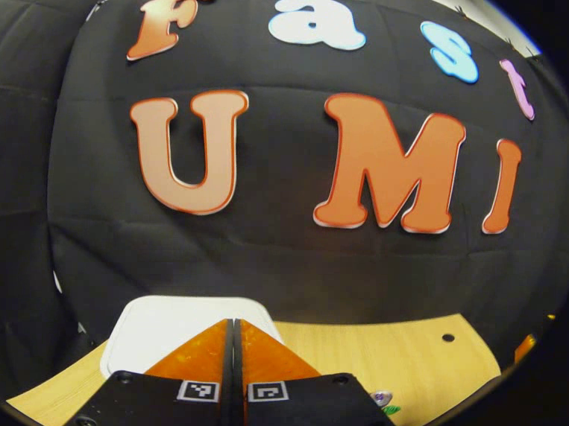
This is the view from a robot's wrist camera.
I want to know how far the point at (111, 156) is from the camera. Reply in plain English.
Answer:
Close to 20.7 inches.
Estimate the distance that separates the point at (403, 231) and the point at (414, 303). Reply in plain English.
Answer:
It's about 12.4 inches.
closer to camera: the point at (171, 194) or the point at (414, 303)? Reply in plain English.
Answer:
The point at (171, 194) is closer.
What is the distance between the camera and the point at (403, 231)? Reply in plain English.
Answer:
21.9 inches, roughly.
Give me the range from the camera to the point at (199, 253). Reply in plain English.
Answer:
About 23.9 inches.
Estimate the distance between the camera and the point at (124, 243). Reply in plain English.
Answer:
Maybe 23.2 inches.
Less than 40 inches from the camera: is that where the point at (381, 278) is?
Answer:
Yes
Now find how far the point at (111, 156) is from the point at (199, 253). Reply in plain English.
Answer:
That's roughly 16.2 inches.
